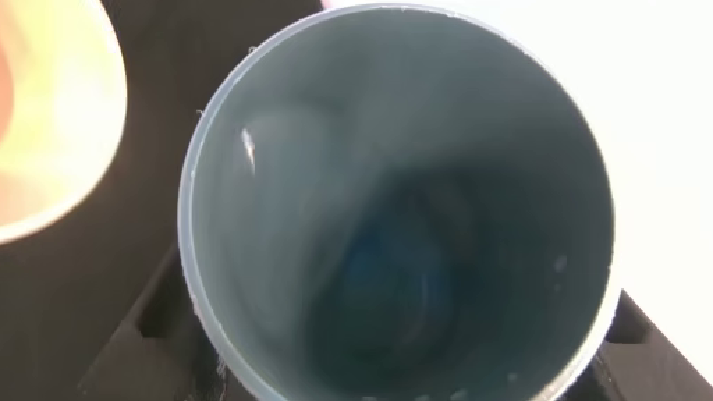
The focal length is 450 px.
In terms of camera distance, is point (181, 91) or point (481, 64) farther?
point (181, 91)

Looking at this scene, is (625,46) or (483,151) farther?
(625,46)

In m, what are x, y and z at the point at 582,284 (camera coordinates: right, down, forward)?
(0.038, 0.014, 0.075)

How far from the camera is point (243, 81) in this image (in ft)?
0.239

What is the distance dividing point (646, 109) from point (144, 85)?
0.356m

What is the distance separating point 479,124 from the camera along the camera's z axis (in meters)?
0.096

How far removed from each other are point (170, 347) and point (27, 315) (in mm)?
188

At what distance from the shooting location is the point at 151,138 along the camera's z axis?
261mm

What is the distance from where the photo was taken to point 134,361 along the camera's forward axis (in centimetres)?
7.1

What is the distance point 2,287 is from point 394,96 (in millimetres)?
208

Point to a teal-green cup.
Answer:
[400,229]

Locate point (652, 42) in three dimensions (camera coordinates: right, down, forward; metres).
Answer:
(0.226, -0.120, 0.355)

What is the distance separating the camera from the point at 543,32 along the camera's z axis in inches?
14.07

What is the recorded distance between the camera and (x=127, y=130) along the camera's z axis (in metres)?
0.246

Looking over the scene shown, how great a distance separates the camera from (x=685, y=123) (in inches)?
13.92

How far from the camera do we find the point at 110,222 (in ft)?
0.799

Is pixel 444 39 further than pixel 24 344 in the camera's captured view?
No

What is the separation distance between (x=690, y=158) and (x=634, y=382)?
35.7cm
